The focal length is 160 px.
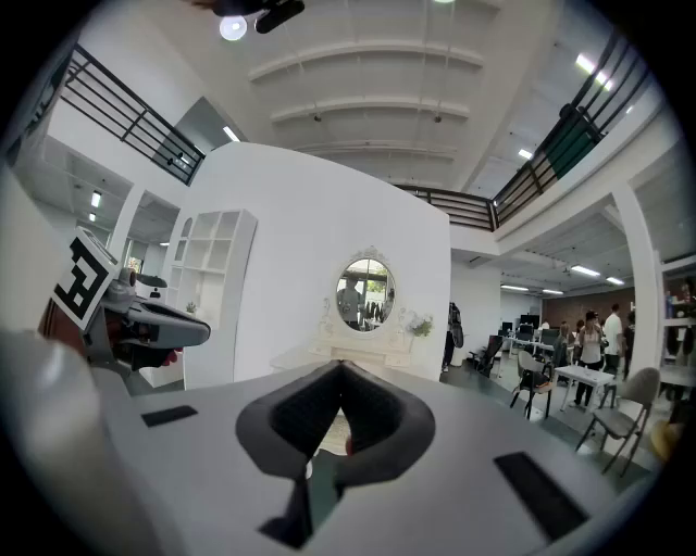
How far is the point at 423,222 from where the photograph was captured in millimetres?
1284

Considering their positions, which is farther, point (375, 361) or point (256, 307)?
point (256, 307)

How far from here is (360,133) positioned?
3782 mm

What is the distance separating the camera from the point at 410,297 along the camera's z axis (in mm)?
1176

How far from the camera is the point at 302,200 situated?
148.5 centimetres

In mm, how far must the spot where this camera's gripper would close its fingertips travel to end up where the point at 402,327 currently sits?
1166

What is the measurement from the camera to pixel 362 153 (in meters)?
4.38

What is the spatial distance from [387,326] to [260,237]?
143.8cm

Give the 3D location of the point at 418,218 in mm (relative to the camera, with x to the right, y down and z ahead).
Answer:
(630, -508, 1294)

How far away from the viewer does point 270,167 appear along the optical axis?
168.7 cm

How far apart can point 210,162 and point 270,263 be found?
266.2 cm

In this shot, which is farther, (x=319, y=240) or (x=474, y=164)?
(x=474, y=164)

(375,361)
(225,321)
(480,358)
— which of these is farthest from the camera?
(480,358)

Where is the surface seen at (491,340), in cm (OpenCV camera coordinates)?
(331.4, 142.4, 284.8)

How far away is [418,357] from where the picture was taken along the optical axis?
1.09 m

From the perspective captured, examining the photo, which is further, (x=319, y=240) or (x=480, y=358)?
(x=480, y=358)

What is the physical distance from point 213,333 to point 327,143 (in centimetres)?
559.8

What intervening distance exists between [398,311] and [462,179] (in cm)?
503.9

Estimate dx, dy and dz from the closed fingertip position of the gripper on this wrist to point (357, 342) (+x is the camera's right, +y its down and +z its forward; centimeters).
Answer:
(9.9, 42.8, 105.5)

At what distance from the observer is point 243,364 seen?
4.376 feet

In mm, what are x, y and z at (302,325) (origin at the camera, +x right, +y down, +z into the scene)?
(-337, 383, 1268)

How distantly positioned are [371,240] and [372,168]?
4976mm

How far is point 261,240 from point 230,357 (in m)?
1.22

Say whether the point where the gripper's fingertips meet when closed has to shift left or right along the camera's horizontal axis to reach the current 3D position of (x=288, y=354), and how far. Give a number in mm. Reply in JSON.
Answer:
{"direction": "left", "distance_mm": 358}

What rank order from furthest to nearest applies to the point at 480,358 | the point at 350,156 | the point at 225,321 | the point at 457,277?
the point at 350,156 > the point at 457,277 > the point at 480,358 > the point at 225,321

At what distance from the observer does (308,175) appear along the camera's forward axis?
5.071 ft

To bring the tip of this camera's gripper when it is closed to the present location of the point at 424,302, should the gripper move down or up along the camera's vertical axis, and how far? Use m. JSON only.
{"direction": "down", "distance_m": 0.134}
